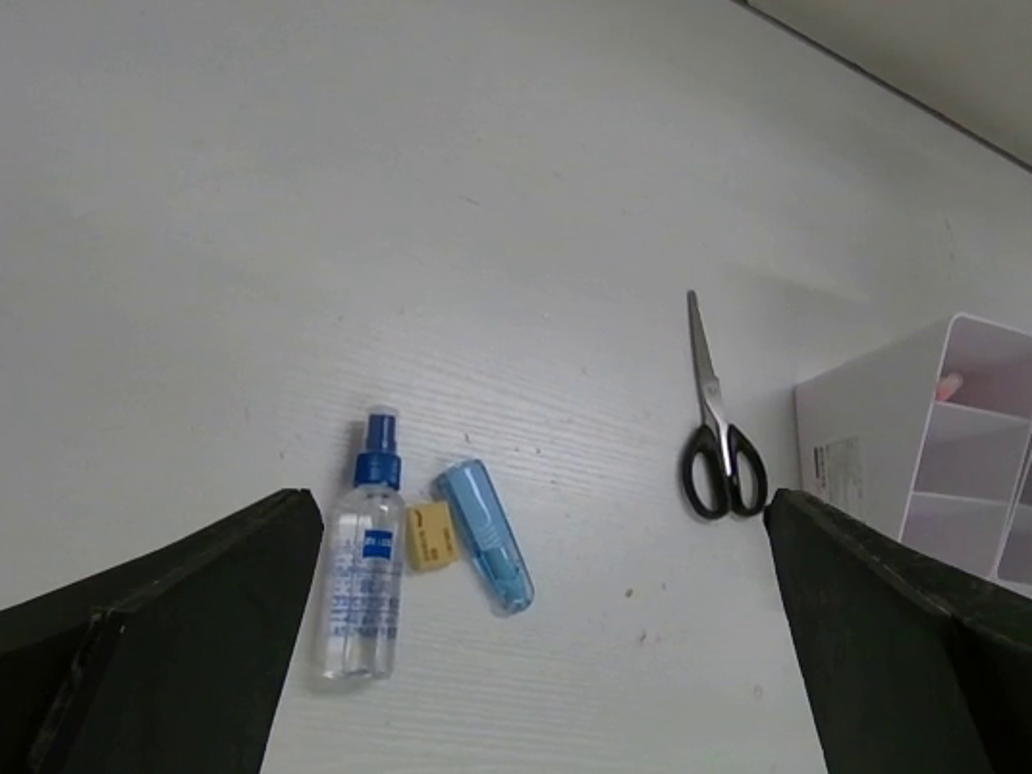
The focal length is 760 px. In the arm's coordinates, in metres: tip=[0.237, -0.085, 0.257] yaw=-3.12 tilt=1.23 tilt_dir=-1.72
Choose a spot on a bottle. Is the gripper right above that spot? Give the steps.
Bottle: pixel (363, 551)
Spot straight below the gripper: (341, 591)
Offset right in the image ≈ 0.007 m
Offset up in the image ≈ 0.018 m
Image right, in the arm's axes = (cos(yaw), sin(yaw)) = (cos(-3.12), sin(-3.12)) = (-1.000, -0.022)
Image up, in the arm's axes = (-sin(yaw), cos(yaw)) = (0.022, -1.000)
Move = offset right × image right + offset up × image up = 0.007 × (-1.000, -0.022) + 0.018 × (0.022, -1.000) = (-0.007, -0.018) m
Target = tip + move = (0.237, -0.085) + (-0.007, -0.018) = (0.230, -0.103) m
Length of the move = √((-0.007)² + (-0.018)²) = 0.019 m
Lined up (within 0.02 m)? 0.019 < 0.02, so yes
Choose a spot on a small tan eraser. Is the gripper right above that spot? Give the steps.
Small tan eraser: pixel (433, 531)
Spot straight below the gripper: (341, 591)
Offset right in the image ≈ 0.045 m
Offset up in the image ≈ 0.032 m
Image right, in the arm's axes = (cos(yaw), sin(yaw)) = (cos(-3.12), sin(-3.12)) = (-1.000, -0.022)
Image up, in the arm's axes = (-sin(yaw), cos(yaw)) = (0.022, -1.000)
Move = offset right × image right + offset up × image up = 0.045 × (-1.000, -0.022) + 0.032 × (0.022, -1.000) = (-0.044, -0.033) m
Target = tip + move = (0.237, -0.085) + (-0.044, -0.033) = (0.193, -0.118) m
Length of the move = √((-0.044)² + (-0.033)²) = 0.055 m
Lined up (within 0.02 m)? 0.055 ≥ 0.02, so no
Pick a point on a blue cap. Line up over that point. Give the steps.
Blue cap: pixel (377, 468)
Spot straight below the gripper: (341, 591)
Offset right in the image ≈ 0.012 m
Offset up in the image ≈ 0.059 m
Image right, in the arm's axes = (cos(yaw), sin(yaw)) = (cos(-3.12), sin(-3.12)) = (-1.000, -0.022)
Image up, in the arm's axes = (-sin(yaw), cos(yaw)) = (0.022, -1.000)
Move = offset right × image right + offset up × image up = 0.012 × (-1.000, -0.022) + 0.059 × (0.022, -1.000) = (-0.011, -0.059) m
Target = tip + move = (0.237, -0.085) + (-0.011, -0.059) = (0.226, -0.144) m
Length of the move = √((-0.011)² + (-0.059)²) = 0.060 m
Lined up before moving (within 0.02 m)? 0.060 ≥ 0.02, so no
